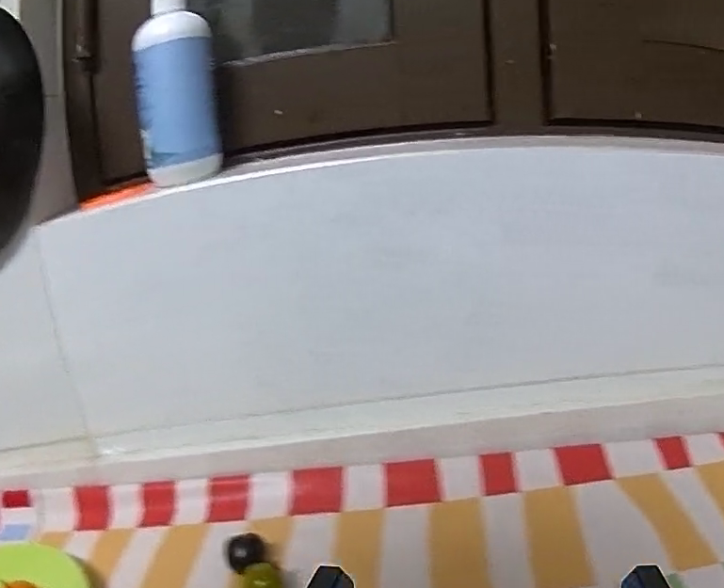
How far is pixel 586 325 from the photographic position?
427 millimetres

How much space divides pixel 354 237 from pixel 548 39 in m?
0.232

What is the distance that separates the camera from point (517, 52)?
44.1 cm

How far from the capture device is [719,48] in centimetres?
42.5

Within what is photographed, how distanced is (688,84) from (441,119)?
0.726 ft

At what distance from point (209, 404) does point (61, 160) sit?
256mm

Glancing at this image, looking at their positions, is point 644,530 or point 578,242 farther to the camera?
point 578,242

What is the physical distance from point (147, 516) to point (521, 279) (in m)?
0.356

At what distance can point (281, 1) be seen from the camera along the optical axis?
0.449 meters

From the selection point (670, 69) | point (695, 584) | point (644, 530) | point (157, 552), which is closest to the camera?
point (695, 584)

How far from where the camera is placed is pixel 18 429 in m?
0.470

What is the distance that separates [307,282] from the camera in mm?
428

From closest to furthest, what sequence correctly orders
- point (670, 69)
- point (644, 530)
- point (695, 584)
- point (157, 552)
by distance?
1. point (695, 584)
2. point (644, 530)
3. point (157, 552)
4. point (670, 69)

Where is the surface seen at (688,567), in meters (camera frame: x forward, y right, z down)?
(0.288, 0.200, 0.166)

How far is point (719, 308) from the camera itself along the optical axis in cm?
41.7

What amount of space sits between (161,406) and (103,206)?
0.553 ft

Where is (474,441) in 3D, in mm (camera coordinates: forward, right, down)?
(436, 88, 115)

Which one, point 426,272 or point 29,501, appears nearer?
point 426,272

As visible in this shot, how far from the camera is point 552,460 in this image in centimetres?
42.0

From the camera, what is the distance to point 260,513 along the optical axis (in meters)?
0.425

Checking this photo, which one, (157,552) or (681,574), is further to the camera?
(157,552)

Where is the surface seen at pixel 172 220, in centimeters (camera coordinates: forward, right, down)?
(41.8, -14.2, -5.9)

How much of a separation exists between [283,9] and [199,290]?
24.2 cm
